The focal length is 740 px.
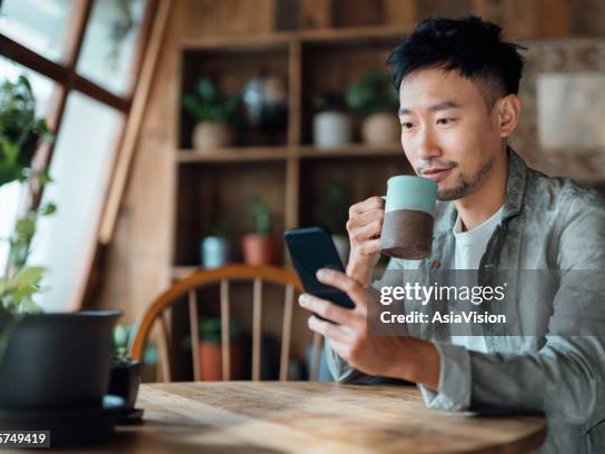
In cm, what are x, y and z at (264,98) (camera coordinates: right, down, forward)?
(-19, -63, 363)

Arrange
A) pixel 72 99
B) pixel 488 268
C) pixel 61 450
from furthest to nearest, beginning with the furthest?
pixel 72 99 > pixel 488 268 > pixel 61 450

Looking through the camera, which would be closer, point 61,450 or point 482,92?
point 61,450

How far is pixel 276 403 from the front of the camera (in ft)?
3.96

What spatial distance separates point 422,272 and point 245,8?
254 centimetres

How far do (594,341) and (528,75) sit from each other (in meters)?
2.59

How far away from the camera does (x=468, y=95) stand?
149cm

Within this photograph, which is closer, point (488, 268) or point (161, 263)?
point (488, 268)

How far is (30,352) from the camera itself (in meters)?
0.83

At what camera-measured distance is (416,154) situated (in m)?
1.46

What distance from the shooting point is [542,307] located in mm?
1408

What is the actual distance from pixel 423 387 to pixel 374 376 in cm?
40

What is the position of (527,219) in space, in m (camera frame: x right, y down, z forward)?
(0.44, -0.01, 1.46)

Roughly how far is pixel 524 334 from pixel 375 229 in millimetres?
373

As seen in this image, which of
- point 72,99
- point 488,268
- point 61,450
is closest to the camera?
point 61,450

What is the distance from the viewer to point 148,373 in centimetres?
367

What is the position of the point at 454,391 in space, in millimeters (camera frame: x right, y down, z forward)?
(208, 225, 1017)

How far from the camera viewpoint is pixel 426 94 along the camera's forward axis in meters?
1.47

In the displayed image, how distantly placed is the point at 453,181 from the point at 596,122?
87.5 inches

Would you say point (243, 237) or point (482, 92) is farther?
point (243, 237)

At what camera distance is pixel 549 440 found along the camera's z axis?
49.6 inches

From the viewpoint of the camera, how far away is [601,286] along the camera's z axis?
47.5 inches

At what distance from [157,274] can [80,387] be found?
2.99 m
